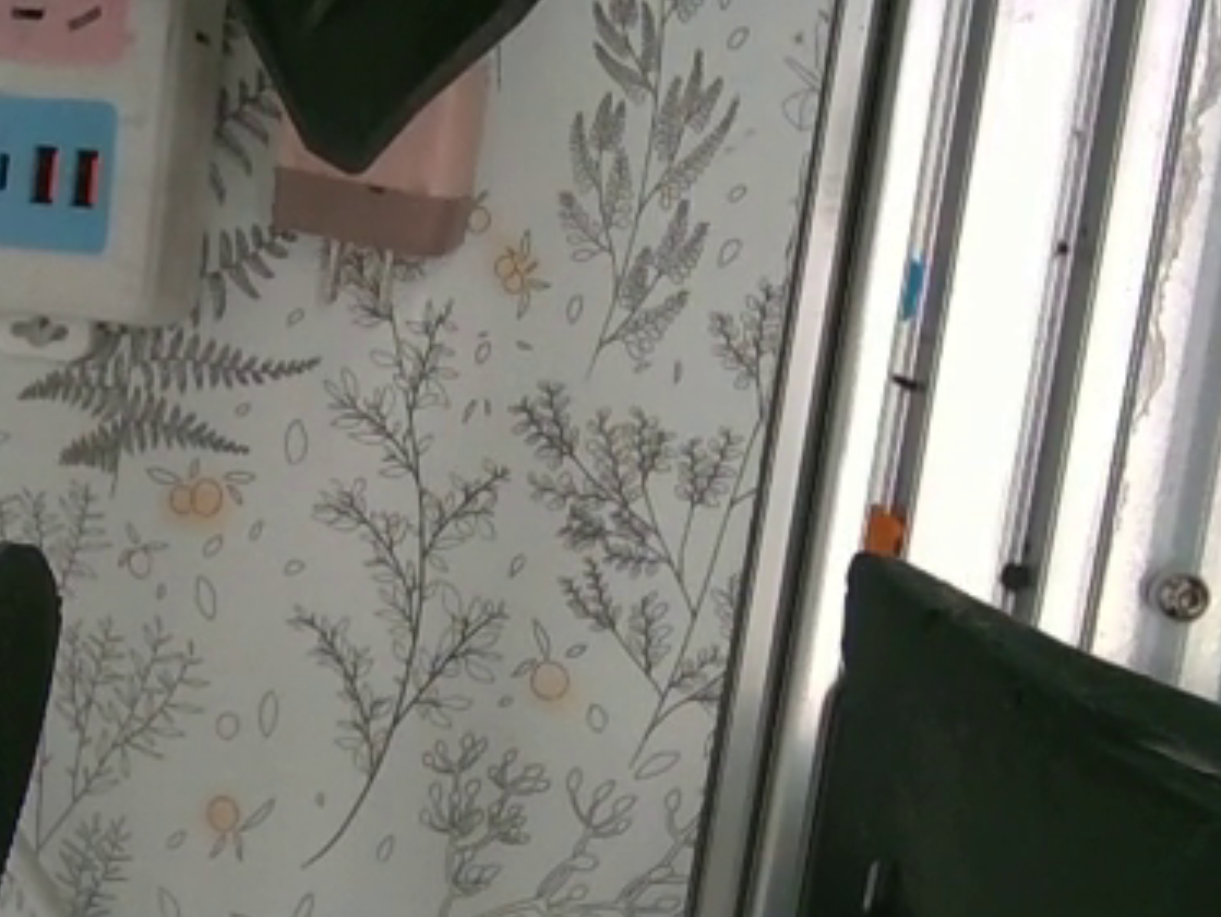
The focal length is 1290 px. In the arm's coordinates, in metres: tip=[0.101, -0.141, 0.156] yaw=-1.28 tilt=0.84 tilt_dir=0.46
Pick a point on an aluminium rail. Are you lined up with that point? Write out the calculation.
Aluminium rail: at (1036, 119)
Spot straight below the gripper: (575, 468)
Offset right in the picture ≈ 0.100 m
Offset up in the picture ≈ 0.077 m
Picture right, in the arm's axes = (cos(yaw), sin(yaw)) = (cos(-1.28), sin(-1.28)) = (0.287, -0.958)
Picture up, in the arm's axes = (-sin(yaw), cos(yaw)) = (0.958, 0.287)
Move = offset right × picture right + offset up × picture up = 0.100 × (0.287, -0.958) + 0.077 × (0.958, 0.287) = (0.102, -0.074) m
New position = tip + move = (0.101, -0.141) + (0.102, -0.074) = (0.203, -0.215) m
Length of the move = √(0.102² + (-0.074)²) = 0.126 m
Lined up (within 0.02 m)? 0.126 ≥ 0.02, so no
